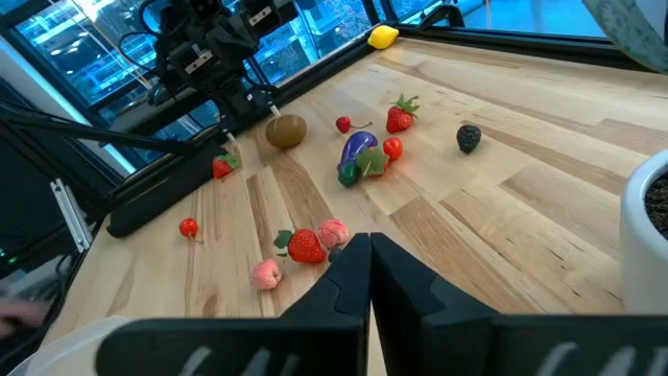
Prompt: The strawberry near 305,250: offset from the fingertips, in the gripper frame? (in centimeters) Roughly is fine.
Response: In the end effector's frame, the offset from the fingertips to the strawberry near 305,250 is 4 cm to the left, 11 cm down and 18 cm forward.

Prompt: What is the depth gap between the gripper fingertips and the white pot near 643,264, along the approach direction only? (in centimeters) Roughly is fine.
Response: Looks like 2 cm.

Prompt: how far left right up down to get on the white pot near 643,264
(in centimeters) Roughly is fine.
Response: You'd go 11 cm to the right and 2 cm down.

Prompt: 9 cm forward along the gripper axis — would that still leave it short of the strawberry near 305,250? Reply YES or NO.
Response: YES.

